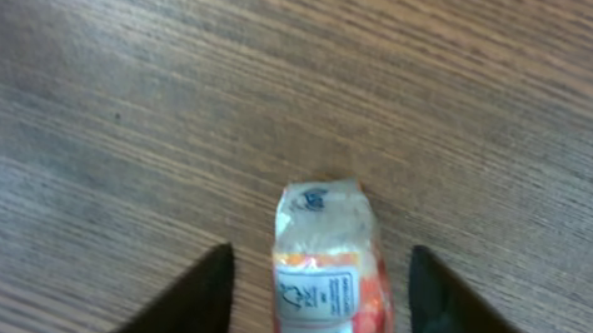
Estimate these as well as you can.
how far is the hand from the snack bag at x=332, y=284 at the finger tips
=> 1.1 cm
